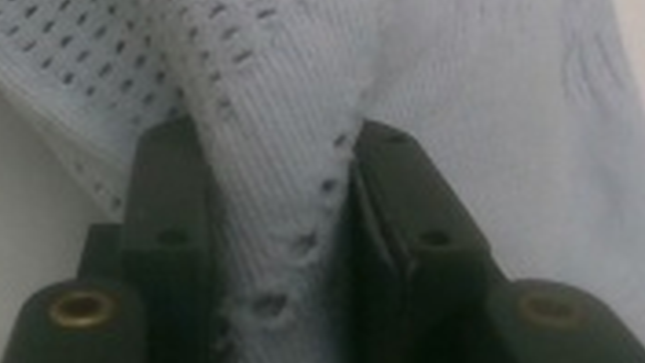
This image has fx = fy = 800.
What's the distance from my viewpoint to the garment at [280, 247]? 9.1 cm.
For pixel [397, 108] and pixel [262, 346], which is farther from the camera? Pixel [397, 108].
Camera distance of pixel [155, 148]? 9.5 cm.
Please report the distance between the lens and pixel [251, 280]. 9.1 cm.
